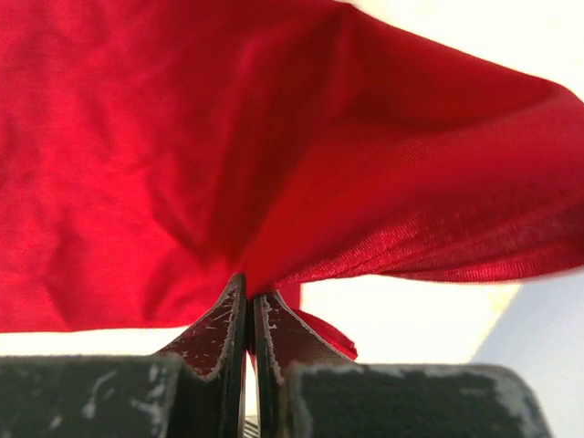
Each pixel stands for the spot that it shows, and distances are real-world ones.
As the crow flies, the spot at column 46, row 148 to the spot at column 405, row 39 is 21.1 cm.
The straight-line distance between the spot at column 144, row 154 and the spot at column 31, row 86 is 6.6 cm.
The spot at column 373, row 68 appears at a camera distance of 24.1 cm.
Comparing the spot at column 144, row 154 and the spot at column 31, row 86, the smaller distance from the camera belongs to the spot at column 31, row 86.
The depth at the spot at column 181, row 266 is 27.6 cm.
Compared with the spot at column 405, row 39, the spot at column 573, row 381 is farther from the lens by 22.8 cm.
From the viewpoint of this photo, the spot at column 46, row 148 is 20.5 cm away.
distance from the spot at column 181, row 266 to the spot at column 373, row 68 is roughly 18.1 cm
